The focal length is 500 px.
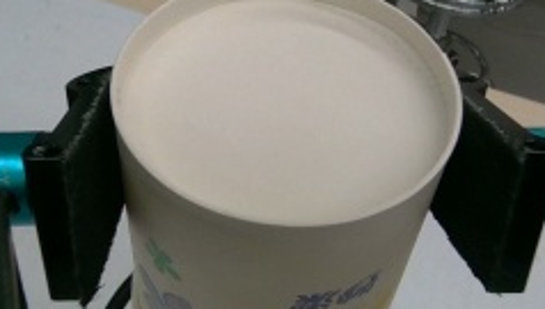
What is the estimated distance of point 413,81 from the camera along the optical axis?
94mm

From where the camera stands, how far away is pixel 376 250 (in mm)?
80

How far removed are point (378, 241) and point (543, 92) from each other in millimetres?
1685

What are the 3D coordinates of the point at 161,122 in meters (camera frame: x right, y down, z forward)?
(-0.019, -0.005, 0.083)

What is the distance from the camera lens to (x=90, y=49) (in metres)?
0.48

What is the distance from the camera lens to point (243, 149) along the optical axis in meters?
0.08

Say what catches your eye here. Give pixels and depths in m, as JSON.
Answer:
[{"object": "cup", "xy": [285, 104], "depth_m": 0.087}]

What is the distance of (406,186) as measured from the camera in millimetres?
80

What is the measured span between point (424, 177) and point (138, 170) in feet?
0.14

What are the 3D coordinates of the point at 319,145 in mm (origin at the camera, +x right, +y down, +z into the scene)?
(8, -2, 83)

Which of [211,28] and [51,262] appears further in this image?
[211,28]

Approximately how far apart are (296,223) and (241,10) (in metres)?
0.05

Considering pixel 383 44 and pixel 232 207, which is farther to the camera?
pixel 383 44

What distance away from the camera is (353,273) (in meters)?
0.08

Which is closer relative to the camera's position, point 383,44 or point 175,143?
point 175,143

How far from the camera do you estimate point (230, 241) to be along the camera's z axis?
0.241ft

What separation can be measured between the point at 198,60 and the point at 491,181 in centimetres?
5.5

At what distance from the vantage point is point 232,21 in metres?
0.10
